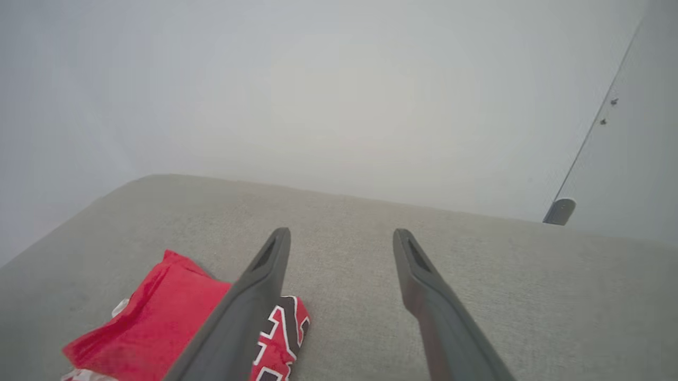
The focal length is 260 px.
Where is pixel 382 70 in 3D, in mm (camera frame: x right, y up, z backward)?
(87, 233, -502)

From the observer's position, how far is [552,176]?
0.525 metres

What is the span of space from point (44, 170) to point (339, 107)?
941mm

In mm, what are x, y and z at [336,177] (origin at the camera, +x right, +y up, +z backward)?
(-4, 36, -691)

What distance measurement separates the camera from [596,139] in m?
0.475

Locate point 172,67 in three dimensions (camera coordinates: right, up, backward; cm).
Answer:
(-40.2, 30.1, -62.5)

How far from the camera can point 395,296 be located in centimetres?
29.4

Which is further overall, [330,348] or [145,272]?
[145,272]

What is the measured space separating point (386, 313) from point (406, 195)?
418 millimetres

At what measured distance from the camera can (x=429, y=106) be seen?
51.7 cm

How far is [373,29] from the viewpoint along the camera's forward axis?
46.4 cm

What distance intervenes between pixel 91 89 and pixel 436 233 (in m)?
1.009

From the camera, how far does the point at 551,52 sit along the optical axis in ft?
1.335

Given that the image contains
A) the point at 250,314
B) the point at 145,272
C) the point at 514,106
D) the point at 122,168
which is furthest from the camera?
the point at 122,168

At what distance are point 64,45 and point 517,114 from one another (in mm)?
1123

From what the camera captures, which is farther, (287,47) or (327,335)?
(287,47)

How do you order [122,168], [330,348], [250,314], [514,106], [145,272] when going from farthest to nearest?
1. [122,168]
2. [514,106]
3. [145,272]
4. [330,348]
5. [250,314]

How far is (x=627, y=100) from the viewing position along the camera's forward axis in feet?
1.389

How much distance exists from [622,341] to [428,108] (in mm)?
431

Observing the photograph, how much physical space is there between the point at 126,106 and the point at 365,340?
0.892 m

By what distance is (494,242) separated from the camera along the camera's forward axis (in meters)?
0.355

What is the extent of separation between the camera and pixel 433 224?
0.386 metres
